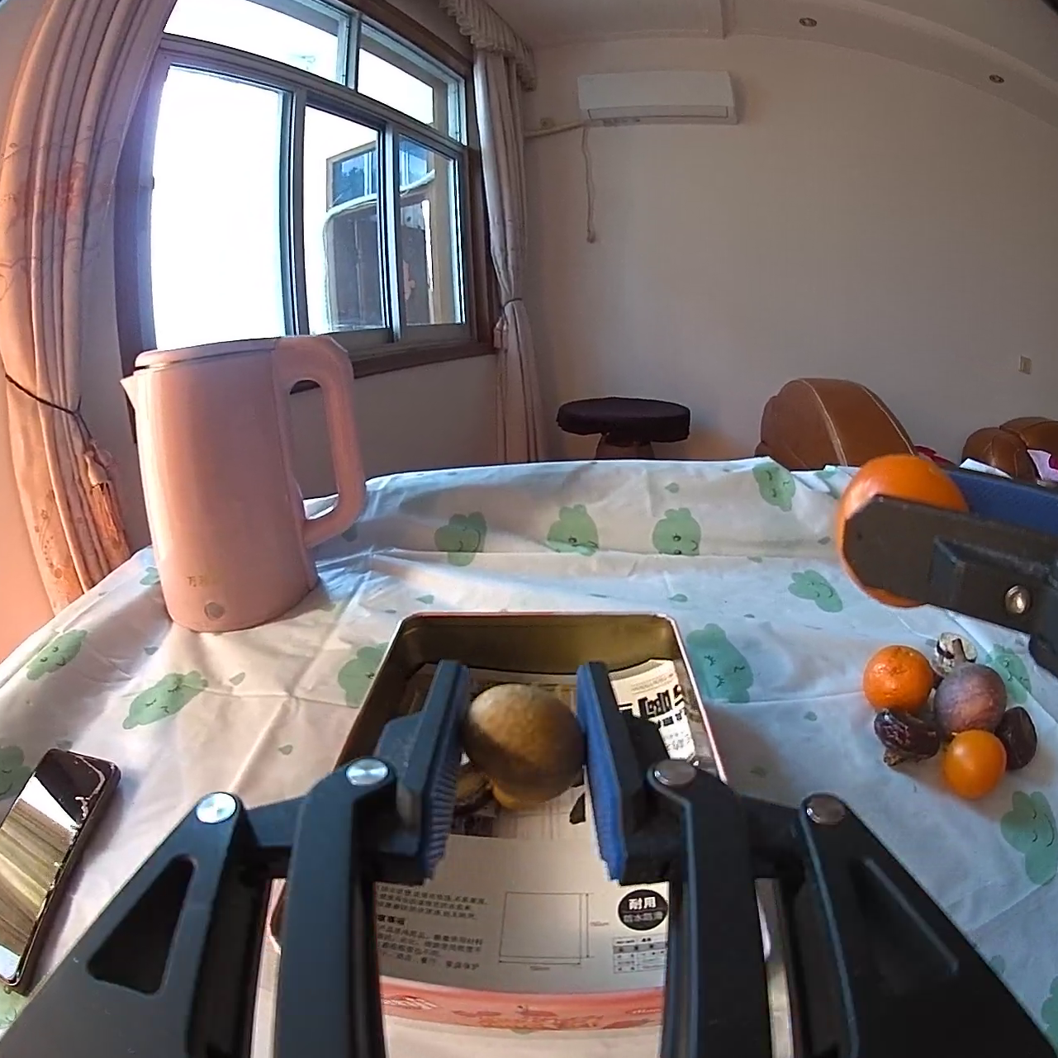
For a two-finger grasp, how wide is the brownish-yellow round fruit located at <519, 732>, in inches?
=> 0.9 in
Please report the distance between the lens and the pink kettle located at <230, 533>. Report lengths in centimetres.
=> I'd say 32.4 cm.
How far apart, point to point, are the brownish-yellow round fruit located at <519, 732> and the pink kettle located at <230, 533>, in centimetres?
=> My estimate is 31.5 cm.
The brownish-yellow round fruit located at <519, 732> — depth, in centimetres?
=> Estimated at 9.5 cm.
